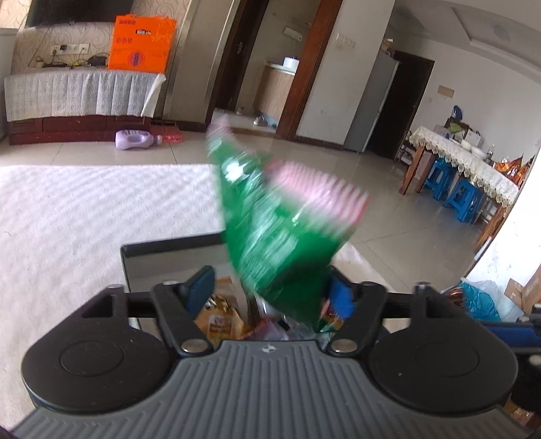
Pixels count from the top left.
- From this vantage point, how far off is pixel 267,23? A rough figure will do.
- 2.8 m.
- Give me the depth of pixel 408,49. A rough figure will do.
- 3.4 m.
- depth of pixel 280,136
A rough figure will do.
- 2.8 m.
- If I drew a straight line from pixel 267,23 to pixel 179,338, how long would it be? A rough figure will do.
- 3.8 m.
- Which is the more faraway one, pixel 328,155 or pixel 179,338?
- Pixel 328,155.
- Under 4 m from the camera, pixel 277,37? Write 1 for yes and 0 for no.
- 1
